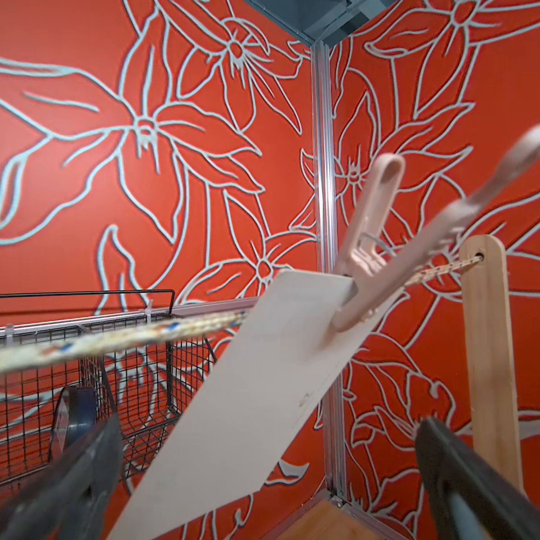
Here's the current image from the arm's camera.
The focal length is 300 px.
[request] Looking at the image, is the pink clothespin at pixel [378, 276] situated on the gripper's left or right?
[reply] Right, no doubt.
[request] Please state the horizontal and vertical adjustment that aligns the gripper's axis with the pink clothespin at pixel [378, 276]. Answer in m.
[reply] You'd move 0.037 m to the right and 0.038 m up.
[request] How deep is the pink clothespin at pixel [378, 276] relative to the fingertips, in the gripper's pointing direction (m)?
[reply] About 0.026 m, forward only.
